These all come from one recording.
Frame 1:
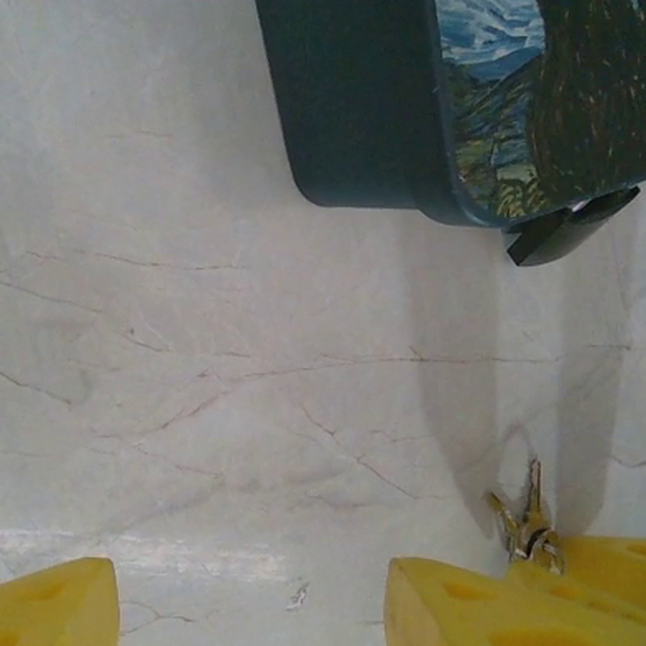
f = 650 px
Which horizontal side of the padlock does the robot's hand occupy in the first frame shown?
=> left
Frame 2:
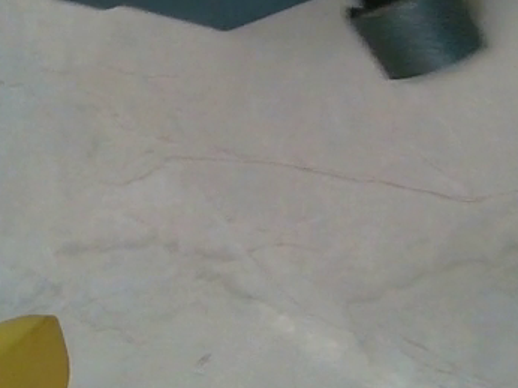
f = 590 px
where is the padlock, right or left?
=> right
